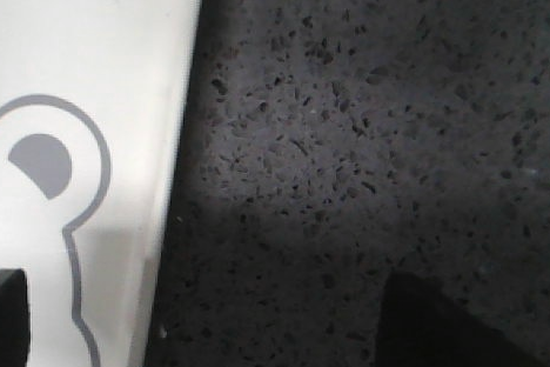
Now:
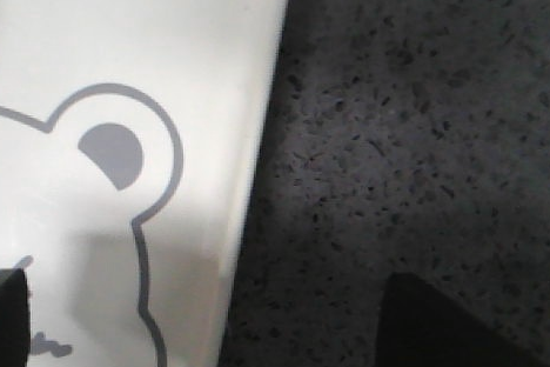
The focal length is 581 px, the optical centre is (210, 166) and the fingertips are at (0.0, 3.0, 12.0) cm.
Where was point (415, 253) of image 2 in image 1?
[340, 249]
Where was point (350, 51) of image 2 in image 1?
[271, 53]
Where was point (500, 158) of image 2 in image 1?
[419, 152]
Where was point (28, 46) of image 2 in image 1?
out of view
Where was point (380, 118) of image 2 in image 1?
[302, 117]
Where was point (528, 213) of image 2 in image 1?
[448, 206]
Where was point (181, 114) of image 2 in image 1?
[106, 122]
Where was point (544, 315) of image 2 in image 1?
[468, 306]
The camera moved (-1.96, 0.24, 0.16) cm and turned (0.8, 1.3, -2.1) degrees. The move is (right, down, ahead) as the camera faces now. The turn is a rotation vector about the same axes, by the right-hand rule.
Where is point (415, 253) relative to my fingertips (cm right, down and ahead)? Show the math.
Match in image 1: (340, 249)
Lens distortion: small
Corrected for the turn = (340, 249) rotated by (-0.8, -1.3, 2.1) degrees = (323, 261)
Disparity in x = 323 − 415 = -92 px
Pixels from centre = 323 − 210 = 113 px
Depth = (focal length × move right − pixels from centre × move ahead) ÷ disparity = (581 × (-1.96) − 113 × 0.16) ÷ (-92) = (-1138.76 − 18.08) ÷ (-92) = -1156.84 ÷ (-92) = 12.6 cm
Right of the camera = (x − centre x) × depth ÷ focal length = (415 − 210) × 12.6 ÷ 581 = 4.4 cm
Down from the camera = (y − centre y) × depth ÷ focal length = (253 − 166) × 12.6 ÷ 581 = 1.9 cm
From the fingertips = (right, down, depth) − fingertips = (4.4, 1.9, 12.6) − (0.0, 3.0, 12.0) = (4.4, -1.1, 0.6) cm
Is that point where the fingertips would close? maybe
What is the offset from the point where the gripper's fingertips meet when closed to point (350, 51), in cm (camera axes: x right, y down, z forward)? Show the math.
Match in image 1: (271, 53)
Lens distortion: small
Corrected for the turn = (271, 53) rotated by (-0.8, -1.3, 2.1) degrees = (261, 64)
Disparity in x = 261 − 350 = -89 px
Pixels from centre = 261 − 210 = 51 px
Depth = (focal length × move right − pixels from centre × move ahead) ÷ disparity = (581 × (-1.96) − 51 × 0.16) ÷ (-89) = (-1138.76 − 8.16) ÷ (-89) = -1146.92 ÷ (-89) = 12.9 cm
Right of the camera = (x − centre x) × depth ÷ focal length = (350 − 210) × 12.9 ÷ 581 = 3.1 cm
Down from the camera = (y − centre y) × depth ÷ focal length = (51 − 166) × 12.9 ÷ 581 = -2.6 cm
From the fingertips = (right, down, depth) − fingertips = (3.1, -2.6, 12.9) − (0.0, 3.0, 12.0) = (3.1, -5.6, 0.9) cm
Is that point where the fingertips would close? no
